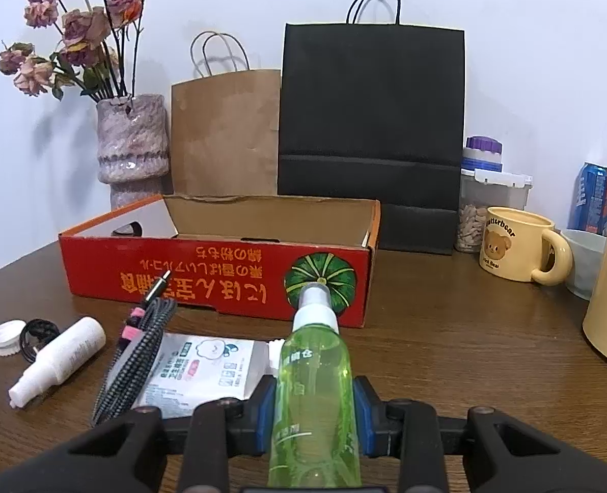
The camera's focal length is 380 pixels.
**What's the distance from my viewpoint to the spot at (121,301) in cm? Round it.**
36 centimeters

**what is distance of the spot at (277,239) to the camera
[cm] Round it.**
55 centimeters

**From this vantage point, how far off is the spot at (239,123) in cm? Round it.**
58 centimeters

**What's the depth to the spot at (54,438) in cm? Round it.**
17 centimeters

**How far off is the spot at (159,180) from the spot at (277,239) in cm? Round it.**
27 centimeters

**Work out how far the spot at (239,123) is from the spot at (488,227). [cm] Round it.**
40 centimeters

